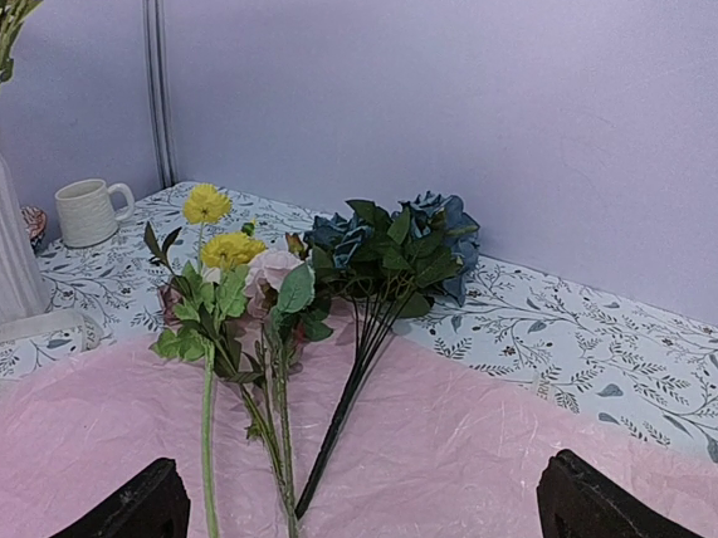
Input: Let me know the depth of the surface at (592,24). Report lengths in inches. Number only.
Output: 15.2
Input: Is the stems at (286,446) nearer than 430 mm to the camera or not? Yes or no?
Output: yes
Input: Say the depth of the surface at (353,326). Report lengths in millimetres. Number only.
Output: 455
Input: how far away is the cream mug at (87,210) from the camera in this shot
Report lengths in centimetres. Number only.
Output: 56.8
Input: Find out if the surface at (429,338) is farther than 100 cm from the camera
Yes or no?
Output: no
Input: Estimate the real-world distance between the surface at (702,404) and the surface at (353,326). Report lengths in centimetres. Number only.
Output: 39.7
